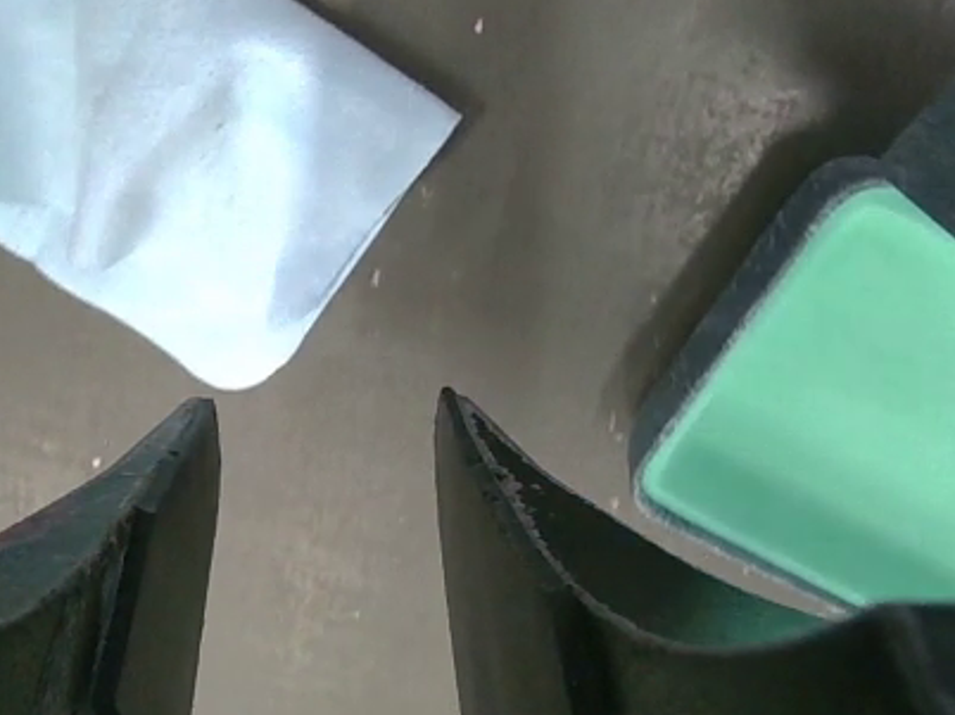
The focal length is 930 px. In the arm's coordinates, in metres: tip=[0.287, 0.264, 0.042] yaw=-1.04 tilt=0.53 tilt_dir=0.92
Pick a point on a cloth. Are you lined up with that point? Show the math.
Cloth: at (43, 67)
Going straight down, the gripper lands at: (363, 340)
Offset right in the image: about -0.057 m
Offset up in the image: about 0.049 m
Image right, in the arm's axes = (cos(yaw), sin(yaw)) = (cos(-1.04), sin(-1.04)) = (0.506, -0.862)
Image up, in the arm's axes = (-sin(yaw), cos(yaw)) = (0.862, 0.506)
Move = offset right * image right + offset up * image up = -0.057 * (0.506, -0.862) + 0.049 * (0.862, 0.506) = (0.013, 0.074) m
Target = tip + move = (0.287, 0.264) + (0.013, 0.074) = (0.300, 0.338) m
Distance to move = sqrt(0.013^2 + 0.074^2) = 0.075 m
Lined up (within 0.02 m)? 0.075 >= 0.02, so no
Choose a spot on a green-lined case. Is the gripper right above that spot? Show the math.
Green-lined case: at (887, 397)
Going straight down, the gripper lands at: (363, 340)
Offset right in the image: about 0.091 m
Offset up in the image: about 0.000 m
Image right, in the arm's axes = (cos(yaw), sin(yaw)) = (cos(-1.04), sin(-1.04)) = (0.506, -0.862)
Image up, in the arm's axes = (-sin(yaw), cos(yaw)) = (0.862, 0.506)
Move = offset right * image right + offset up * image up = 0.091 * (0.506, -0.862) + 0.000 * (0.862, 0.506) = (0.046, -0.078) m
Target = tip + move = (0.287, 0.264) + (0.046, -0.078) = (0.333, 0.186) m
Distance to move = sqrt(0.046^2 + (-0.078)^2) = 0.091 m
Lined up (within 0.02 m)? 0.091 >= 0.02, so no
